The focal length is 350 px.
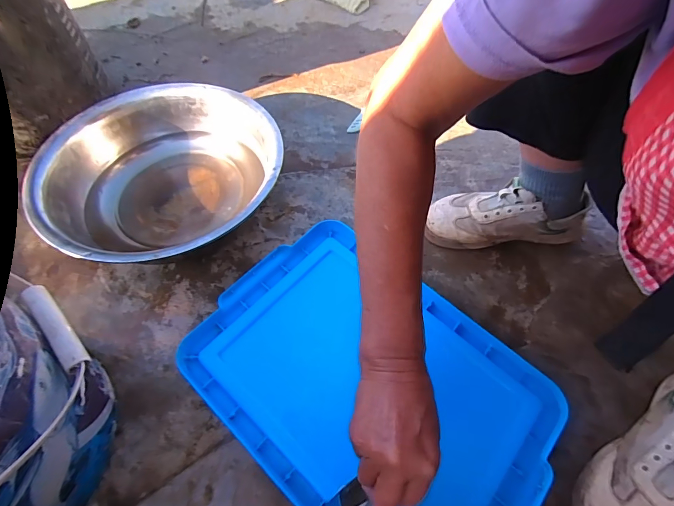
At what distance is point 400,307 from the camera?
301mm

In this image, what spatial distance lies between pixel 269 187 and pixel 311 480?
1.171 feet

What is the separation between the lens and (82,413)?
1.149 ft

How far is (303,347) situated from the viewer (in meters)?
0.48

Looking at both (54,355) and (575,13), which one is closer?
(575,13)

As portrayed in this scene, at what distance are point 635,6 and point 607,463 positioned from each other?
1.441ft

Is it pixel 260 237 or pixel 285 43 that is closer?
pixel 260 237

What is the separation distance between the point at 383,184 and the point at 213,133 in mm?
471

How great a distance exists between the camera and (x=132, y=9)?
87.7cm

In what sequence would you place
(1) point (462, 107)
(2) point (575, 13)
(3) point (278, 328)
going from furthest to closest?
(3) point (278, 328) > (1) point (462, 107) > (2) point (575, 13)

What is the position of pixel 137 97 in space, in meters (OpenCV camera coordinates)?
(-0.337, -0.263, 0.596)

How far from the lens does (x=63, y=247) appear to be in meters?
0.43

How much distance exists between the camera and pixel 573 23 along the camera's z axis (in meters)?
0.18

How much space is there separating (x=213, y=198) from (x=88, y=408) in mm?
338

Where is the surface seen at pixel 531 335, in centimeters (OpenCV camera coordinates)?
(27.0, 11.5, 49.1)

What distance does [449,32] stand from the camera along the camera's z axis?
22.2cm

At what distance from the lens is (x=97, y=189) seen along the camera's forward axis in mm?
564

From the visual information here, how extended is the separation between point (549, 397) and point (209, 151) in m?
0.64

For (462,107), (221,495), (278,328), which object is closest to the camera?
(462,107)

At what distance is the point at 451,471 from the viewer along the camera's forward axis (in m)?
0.40

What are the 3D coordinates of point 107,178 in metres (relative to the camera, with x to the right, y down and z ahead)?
(-0.373, -0.121, 0.573)

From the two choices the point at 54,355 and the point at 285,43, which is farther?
the point at 285,43

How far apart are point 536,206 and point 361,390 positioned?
35.9 centimetres
